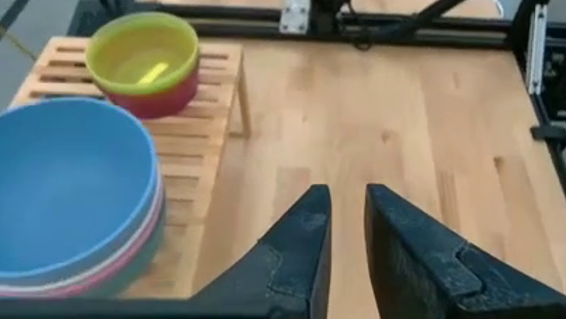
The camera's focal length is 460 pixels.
From pixel 495,233 to the red bowl at 167,97 it is 46.2 cm.
The segment joining pixel 224,277 and pixel 547,221 has a length of 67.5 cm.
Seen from the camera, pixel 554,160 lies further off than the red bowl at 167,97 by about 19.4 cm.
From pixel 187,294 to pixel 554,160 it is 58.2 cm.
From pixel 4,210 to pixel 11,54 it is 212.3 cm.
The distance from the camera to pixel 547,221 is 61.8 cm.
